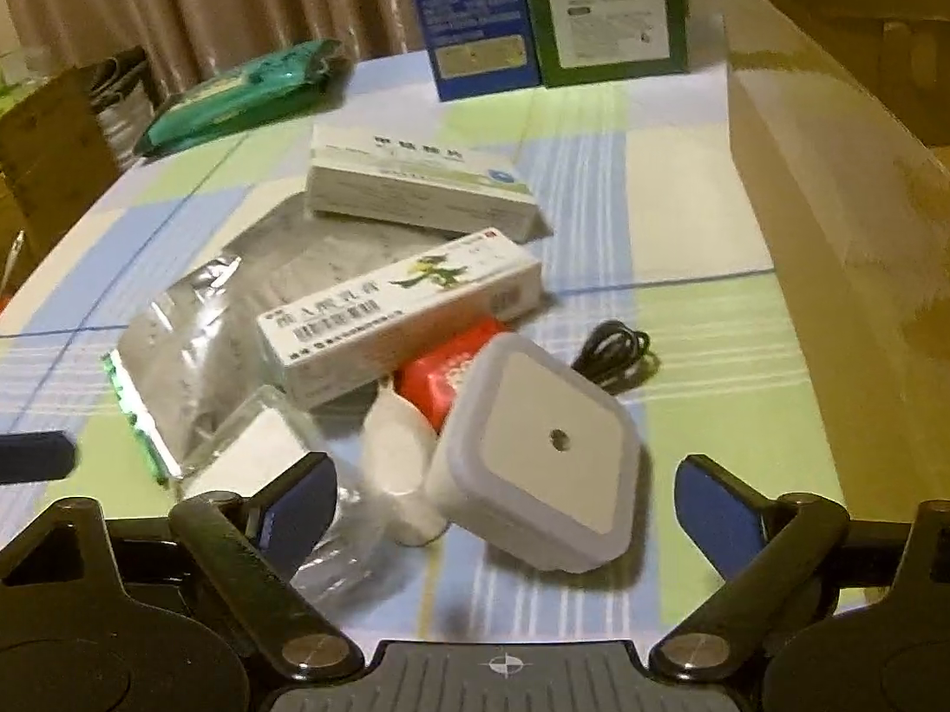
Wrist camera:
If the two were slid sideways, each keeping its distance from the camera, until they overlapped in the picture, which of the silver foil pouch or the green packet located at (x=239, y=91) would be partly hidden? The green packet
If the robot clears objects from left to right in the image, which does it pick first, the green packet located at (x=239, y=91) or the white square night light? The green packet
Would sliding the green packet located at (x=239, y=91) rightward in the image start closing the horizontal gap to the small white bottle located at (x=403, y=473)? Yes
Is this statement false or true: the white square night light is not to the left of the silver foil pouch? True
